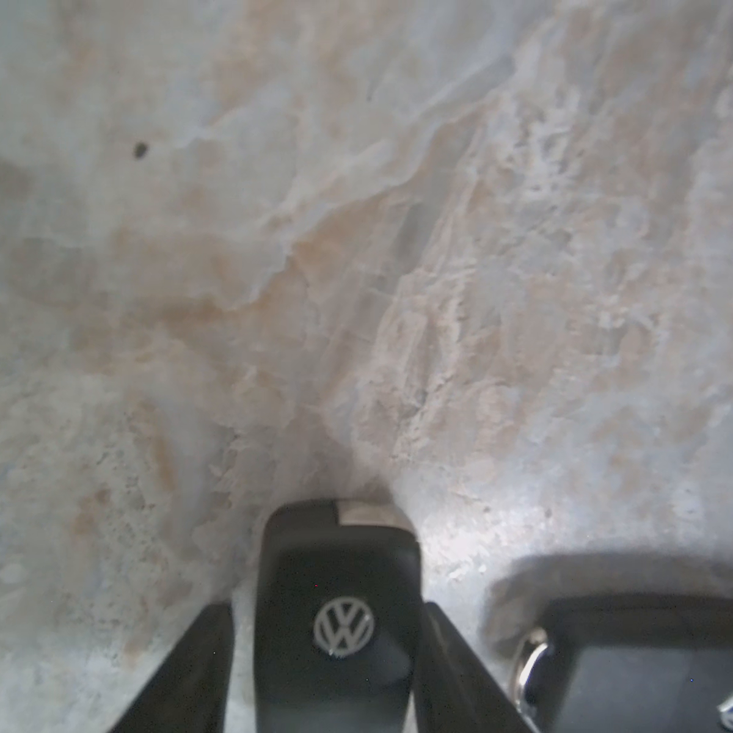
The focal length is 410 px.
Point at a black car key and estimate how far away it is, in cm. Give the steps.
Location: (337, 612)
Opposite edges: (255, 616), (419, 616)
Span in the image = 419 - 255 = 164 px
Real span ≈ 3.1 cm
Depth = focal length · real span / span in the image = 410 · 3.1 / 164 = 7.8 cm
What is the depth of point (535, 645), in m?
0.096
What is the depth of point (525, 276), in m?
0.081
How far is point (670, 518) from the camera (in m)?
0.097
